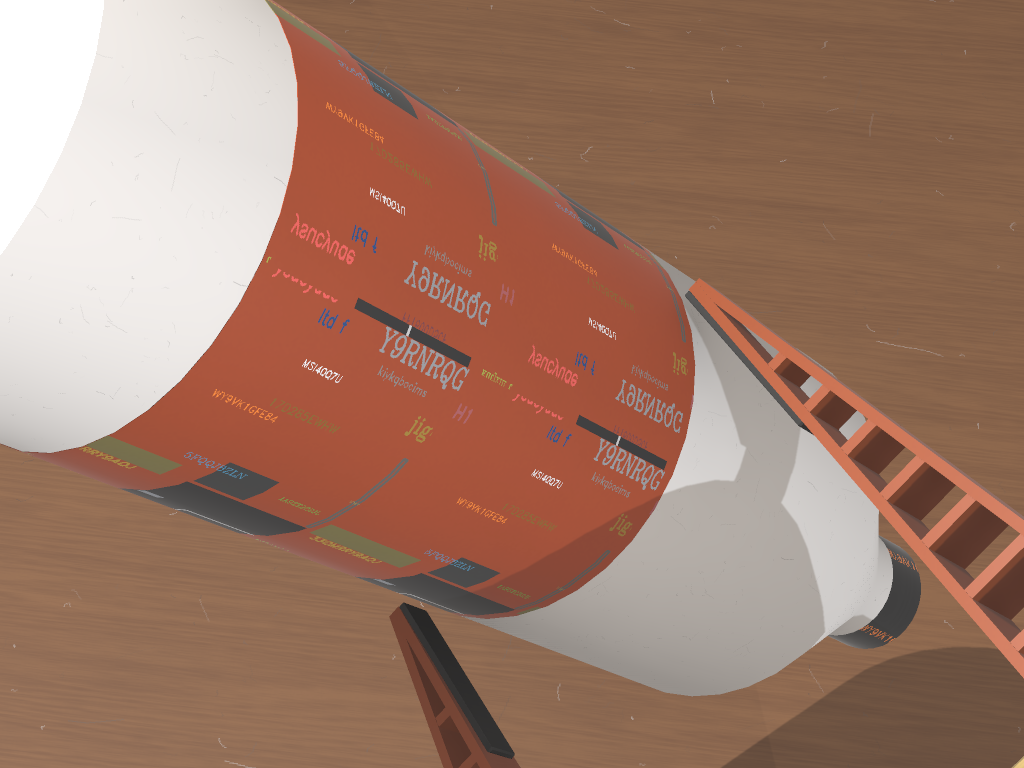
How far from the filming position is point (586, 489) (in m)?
0.37

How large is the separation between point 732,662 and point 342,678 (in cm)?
21.6

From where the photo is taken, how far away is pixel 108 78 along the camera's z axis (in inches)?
10.98

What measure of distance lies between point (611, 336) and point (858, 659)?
0.971 feet

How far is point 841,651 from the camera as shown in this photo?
635 millimetres

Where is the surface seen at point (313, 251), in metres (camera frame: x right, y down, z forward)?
(-0.031, -0.021, 0.311)

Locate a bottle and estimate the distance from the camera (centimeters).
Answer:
[399,353], 32.9 centimeters

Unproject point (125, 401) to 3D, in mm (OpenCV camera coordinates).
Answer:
(-60, 3, 306)

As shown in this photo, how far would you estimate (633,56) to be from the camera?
81.4cm

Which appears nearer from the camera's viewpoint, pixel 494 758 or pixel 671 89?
pixel 494 758

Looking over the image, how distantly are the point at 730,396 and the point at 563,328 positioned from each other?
57 mm

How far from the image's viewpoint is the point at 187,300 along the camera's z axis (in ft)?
0.98

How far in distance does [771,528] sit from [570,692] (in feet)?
0.73

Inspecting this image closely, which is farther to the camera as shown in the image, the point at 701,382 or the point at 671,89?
the point at 671,89

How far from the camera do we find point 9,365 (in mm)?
292

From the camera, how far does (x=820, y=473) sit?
42.7 centimetres

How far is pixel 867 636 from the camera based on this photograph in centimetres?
51.6

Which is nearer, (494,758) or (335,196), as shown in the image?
(335,196)
